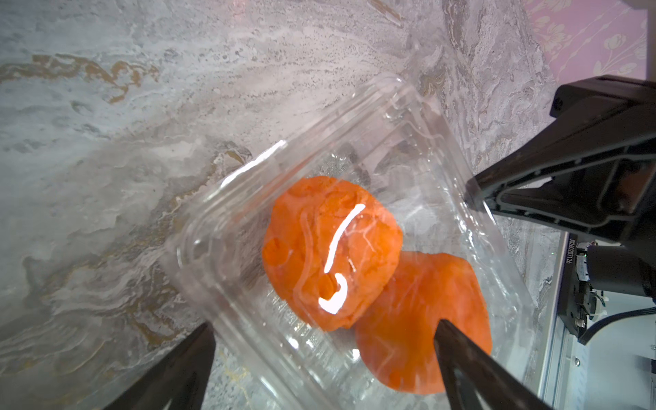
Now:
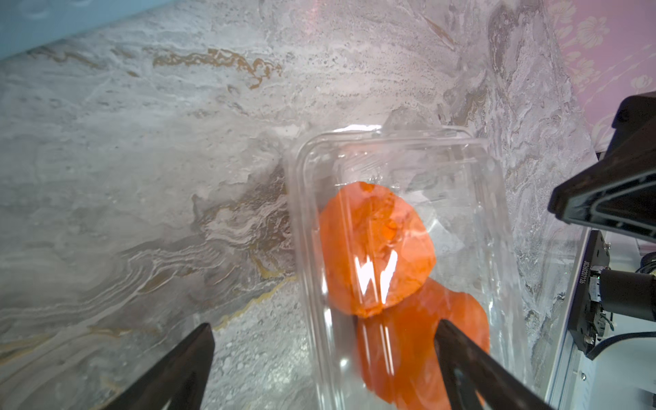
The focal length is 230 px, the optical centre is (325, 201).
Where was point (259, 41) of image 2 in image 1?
[119, 39]
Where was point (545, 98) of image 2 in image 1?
[514, 71]
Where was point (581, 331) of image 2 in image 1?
[571, 315]
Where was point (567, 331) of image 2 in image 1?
[557, 317]
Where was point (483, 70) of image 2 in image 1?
[439, 47]
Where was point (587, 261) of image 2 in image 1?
[572, 239]
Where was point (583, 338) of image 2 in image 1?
[574, 322]
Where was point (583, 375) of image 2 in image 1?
[577, 361]
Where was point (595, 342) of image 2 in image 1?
[586, 325]
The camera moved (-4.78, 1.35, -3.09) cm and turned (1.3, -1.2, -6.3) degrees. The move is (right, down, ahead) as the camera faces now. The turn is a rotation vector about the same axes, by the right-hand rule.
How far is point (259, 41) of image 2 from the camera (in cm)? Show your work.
Match in image 1: (119, 39)
Lens distortion: small, but non-square pixels can throw off triangulation
Depth ≈ 14.8 cm
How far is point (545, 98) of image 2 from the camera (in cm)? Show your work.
Match in image 1: (514, 71)
Lens distortion: small, but non-square pixels can throw off triangulation
Depth ≈ 36.8 cm
